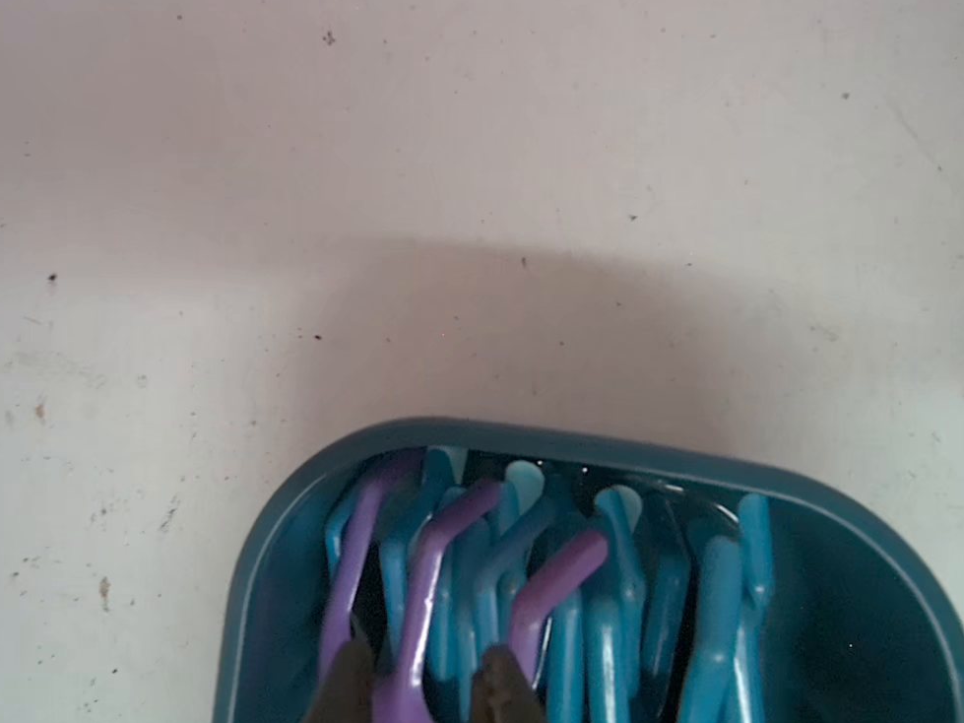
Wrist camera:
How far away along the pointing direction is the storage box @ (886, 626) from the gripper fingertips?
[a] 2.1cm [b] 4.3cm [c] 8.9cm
b
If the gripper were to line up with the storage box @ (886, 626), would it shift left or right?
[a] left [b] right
b
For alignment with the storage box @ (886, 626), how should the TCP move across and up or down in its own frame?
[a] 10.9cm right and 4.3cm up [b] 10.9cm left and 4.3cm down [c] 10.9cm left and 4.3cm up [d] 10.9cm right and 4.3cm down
d
